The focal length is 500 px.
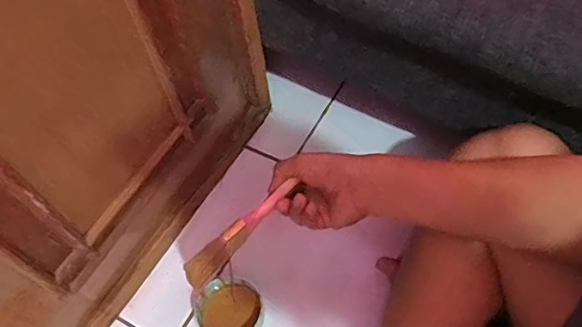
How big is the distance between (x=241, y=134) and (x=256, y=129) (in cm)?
2.9

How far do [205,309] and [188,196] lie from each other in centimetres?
18.4

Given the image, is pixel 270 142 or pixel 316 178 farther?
pixel 270 142

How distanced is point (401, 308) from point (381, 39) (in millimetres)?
296

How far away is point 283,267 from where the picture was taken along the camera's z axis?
70.0 cm

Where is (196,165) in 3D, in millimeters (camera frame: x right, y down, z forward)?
(-135, 3, 720)

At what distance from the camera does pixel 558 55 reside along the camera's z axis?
454 mm

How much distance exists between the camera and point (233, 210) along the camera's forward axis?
2.401 ft

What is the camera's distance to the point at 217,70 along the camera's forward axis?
0.652 metres

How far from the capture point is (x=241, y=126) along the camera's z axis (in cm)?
77.2

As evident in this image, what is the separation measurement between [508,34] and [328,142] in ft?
1.183

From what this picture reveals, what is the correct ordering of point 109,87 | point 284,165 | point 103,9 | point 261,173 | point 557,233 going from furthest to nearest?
point 261,173 > point 284,165 > point 109,87 > point 103,9 > point 557,233

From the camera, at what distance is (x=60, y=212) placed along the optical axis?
0.508 m

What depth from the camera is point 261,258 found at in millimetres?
698

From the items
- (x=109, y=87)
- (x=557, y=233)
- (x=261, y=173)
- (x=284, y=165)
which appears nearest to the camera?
(x=557, y=233)

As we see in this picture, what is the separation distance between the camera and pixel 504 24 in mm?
474

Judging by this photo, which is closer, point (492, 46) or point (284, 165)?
point (492, 46)

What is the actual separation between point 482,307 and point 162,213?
0.426 meters

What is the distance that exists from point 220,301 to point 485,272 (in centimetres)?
30.7

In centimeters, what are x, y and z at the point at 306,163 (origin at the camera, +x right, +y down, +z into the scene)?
(1.7, 0.0, 53.8)

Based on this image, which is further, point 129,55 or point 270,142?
point 270,142

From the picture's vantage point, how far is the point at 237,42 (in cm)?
65.8

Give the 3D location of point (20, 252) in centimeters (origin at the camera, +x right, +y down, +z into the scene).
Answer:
(-25.1, 8.3, 47.5)
